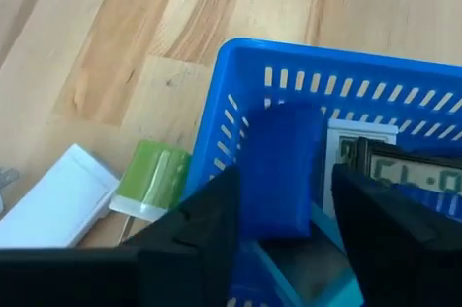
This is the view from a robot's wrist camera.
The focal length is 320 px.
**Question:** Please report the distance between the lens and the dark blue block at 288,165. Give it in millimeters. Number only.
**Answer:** 139

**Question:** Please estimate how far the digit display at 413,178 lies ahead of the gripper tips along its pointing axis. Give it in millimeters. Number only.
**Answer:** 29

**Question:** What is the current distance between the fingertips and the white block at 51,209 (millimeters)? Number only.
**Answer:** 122

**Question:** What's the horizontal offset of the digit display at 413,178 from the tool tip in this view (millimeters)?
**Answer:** right by 56

